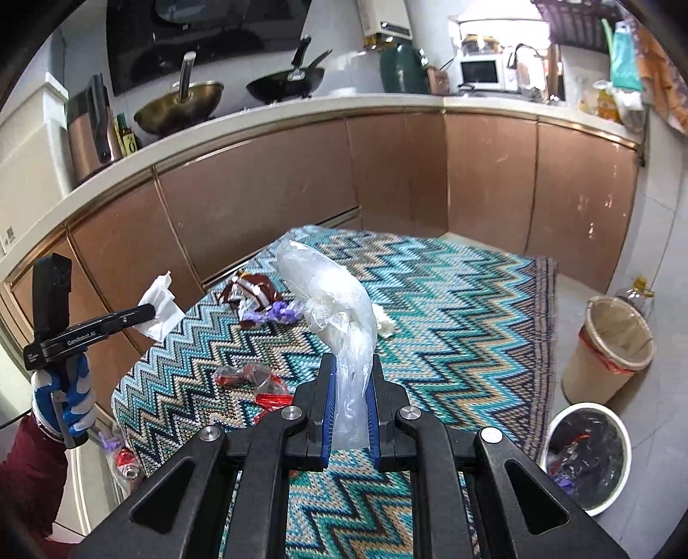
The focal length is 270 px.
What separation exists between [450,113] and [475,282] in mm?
1009

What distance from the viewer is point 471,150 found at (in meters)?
0.99

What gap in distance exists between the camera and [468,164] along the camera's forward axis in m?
1.04

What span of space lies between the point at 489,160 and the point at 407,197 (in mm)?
429

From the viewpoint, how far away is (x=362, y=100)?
2.264 ft

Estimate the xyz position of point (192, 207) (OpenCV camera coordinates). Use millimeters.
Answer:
(-374, -202, 528)

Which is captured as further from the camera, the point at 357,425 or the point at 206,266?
the point at 206,266

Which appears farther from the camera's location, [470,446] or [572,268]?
[572,268]

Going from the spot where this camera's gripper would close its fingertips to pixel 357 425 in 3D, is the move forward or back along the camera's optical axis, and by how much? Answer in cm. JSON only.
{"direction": "back", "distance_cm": 3.2}

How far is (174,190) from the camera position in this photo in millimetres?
479

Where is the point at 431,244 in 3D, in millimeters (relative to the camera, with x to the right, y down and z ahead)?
(156, -93, 489)

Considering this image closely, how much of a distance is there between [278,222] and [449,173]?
90.6cm

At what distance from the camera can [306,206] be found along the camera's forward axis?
0.74 m

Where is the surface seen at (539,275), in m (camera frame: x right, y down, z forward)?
(0.313, -0.027, 0.358)

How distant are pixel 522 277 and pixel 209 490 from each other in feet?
1.52

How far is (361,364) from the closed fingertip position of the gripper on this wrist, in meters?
0.03

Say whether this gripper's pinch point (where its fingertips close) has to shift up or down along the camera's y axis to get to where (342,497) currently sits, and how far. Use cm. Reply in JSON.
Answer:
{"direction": "down", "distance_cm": 14.7}

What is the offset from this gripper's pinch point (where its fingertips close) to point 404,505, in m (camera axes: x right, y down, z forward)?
(0.046, 0.148, 0.041)

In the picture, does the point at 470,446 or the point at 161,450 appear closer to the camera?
the point at 470,446

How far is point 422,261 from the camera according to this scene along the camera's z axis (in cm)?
45.7

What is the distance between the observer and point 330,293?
0.409 feet

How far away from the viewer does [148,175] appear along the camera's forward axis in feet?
1.38

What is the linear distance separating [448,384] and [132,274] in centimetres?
67.5

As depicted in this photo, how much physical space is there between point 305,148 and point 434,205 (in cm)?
74.3

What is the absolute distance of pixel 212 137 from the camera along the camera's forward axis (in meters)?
0.48

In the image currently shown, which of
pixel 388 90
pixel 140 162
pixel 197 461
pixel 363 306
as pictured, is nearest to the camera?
pixel 197 461

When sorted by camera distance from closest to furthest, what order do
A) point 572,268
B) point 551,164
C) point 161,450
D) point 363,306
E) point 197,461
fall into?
1. point 197,461
2. point 363,306
3. point 161,450
4. point 551,164
5. point 572,268
